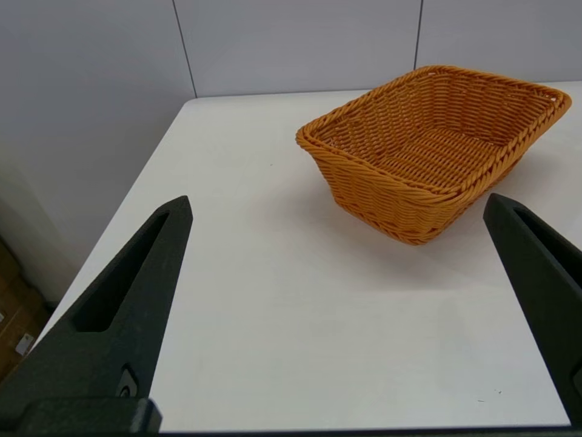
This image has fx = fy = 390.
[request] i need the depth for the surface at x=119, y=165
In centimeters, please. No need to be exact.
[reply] 79 cm
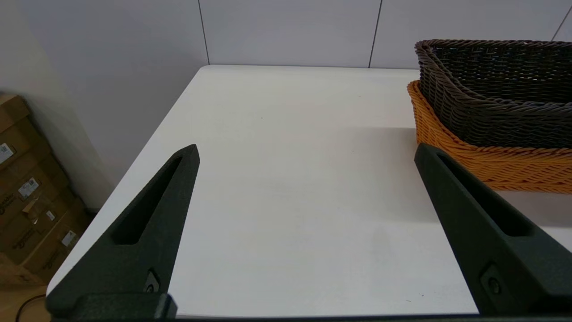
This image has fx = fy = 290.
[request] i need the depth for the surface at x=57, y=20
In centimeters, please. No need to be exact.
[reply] 62 cm
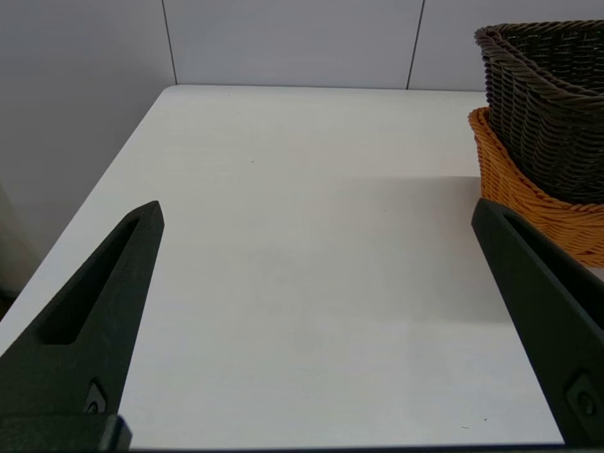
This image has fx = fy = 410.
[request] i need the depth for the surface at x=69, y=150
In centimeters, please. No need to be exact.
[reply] 75 cm
